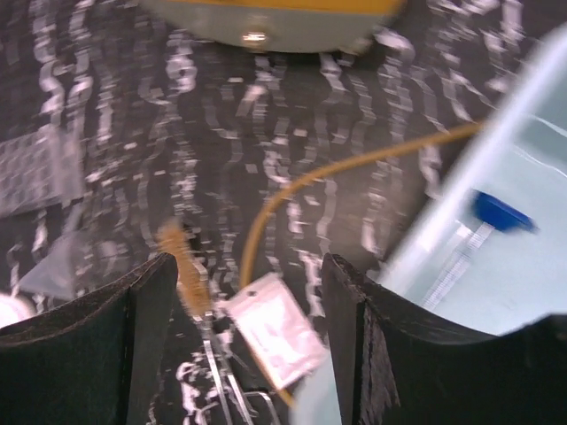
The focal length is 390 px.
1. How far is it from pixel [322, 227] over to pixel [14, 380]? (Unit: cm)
32.4 cm
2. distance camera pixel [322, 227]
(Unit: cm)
36.7 cm
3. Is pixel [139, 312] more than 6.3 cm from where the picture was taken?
yes
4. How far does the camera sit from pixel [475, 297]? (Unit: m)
0.333 m
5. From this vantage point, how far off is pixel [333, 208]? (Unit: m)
0.366 m
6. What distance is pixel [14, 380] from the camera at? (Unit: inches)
2.0 in
